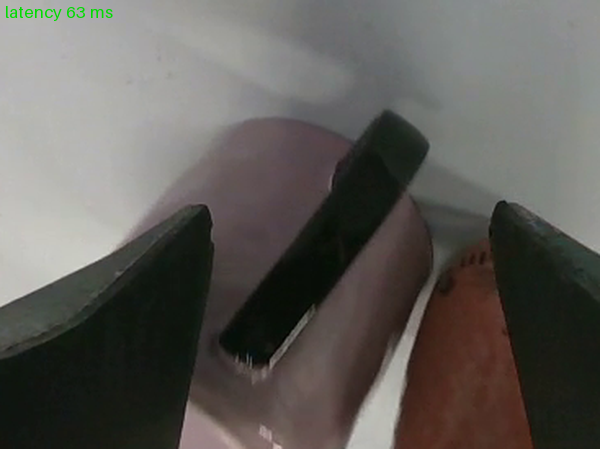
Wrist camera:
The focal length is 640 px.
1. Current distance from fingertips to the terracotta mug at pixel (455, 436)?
about 5.7 centimetres
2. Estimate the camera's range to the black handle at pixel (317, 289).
about 13.4 centimetres
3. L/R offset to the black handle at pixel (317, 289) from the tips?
left: 0.7 centimetres
